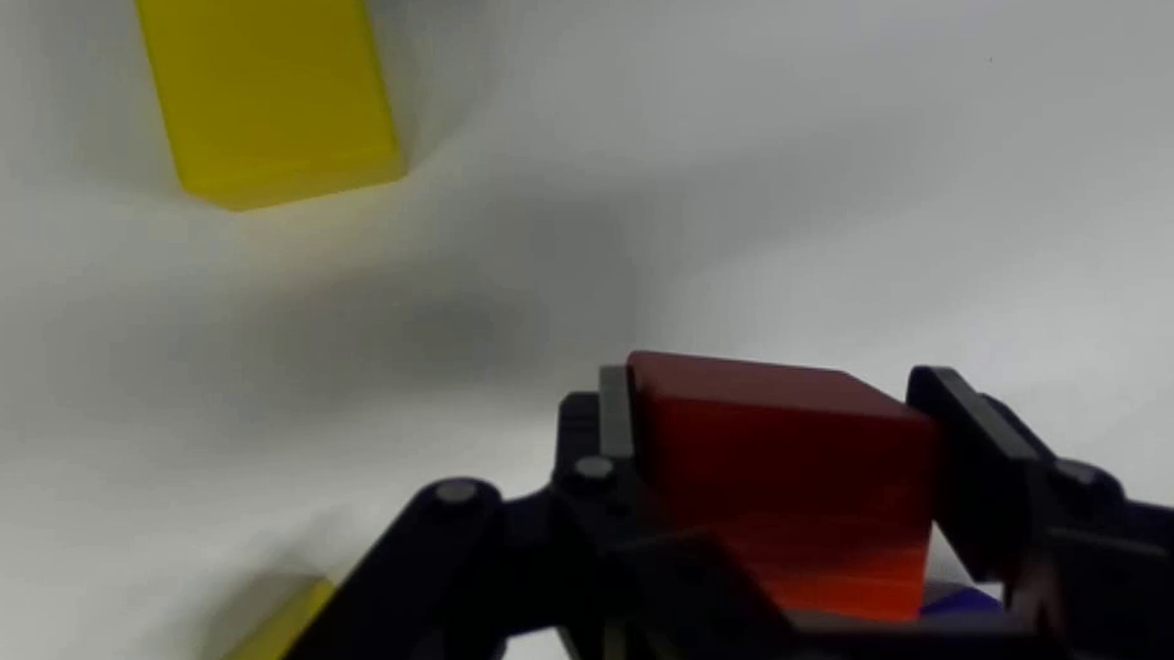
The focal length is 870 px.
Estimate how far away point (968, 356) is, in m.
0.288
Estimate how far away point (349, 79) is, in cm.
20.3
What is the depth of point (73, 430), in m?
0.239
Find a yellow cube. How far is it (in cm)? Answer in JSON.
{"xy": [256, 29], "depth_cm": 20.0}
